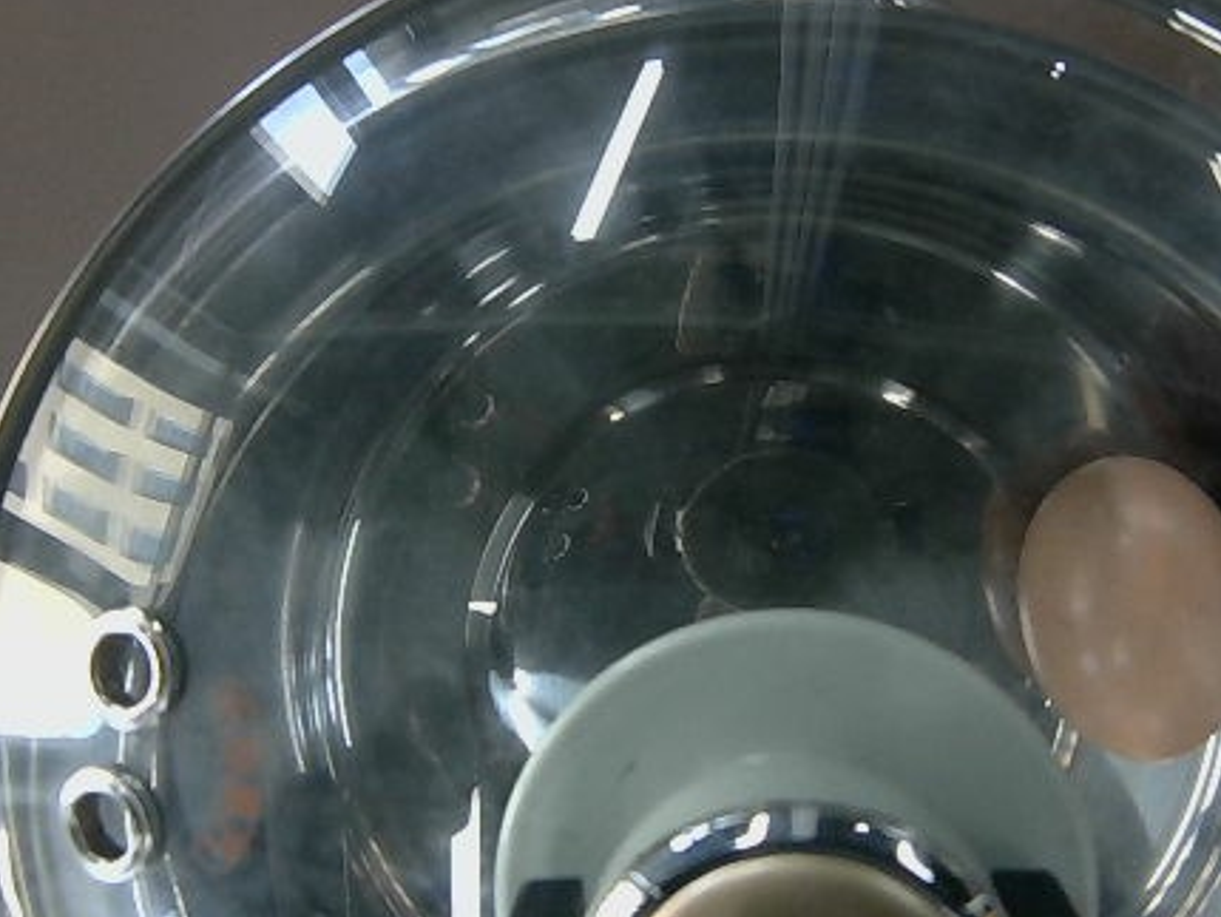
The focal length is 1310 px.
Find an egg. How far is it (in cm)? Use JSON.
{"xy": [1137, 591], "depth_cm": 24.5}
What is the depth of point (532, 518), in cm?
24.4
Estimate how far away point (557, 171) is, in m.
0.208
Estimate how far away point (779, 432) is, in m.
0.270
